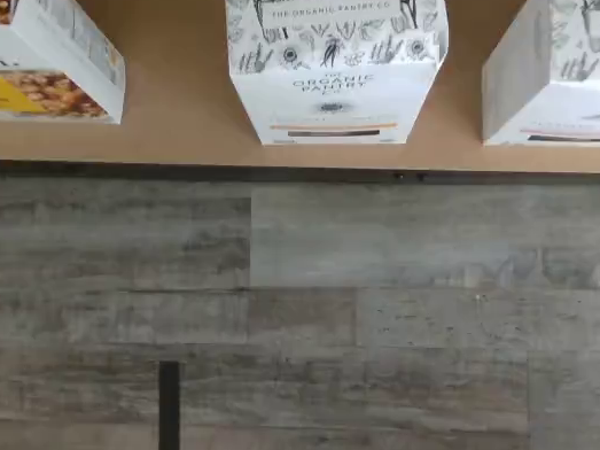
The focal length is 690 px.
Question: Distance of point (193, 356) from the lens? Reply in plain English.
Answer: In camera coordinates, point (193, 356) has a depth of 62.6 cm.

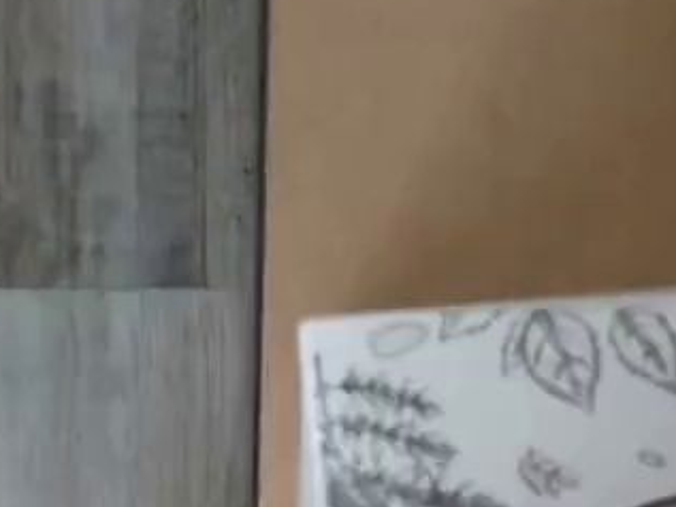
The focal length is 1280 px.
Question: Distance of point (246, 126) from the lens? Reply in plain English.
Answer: In camera coordinates, point (246, 126) has a depth of 38.5 cm.

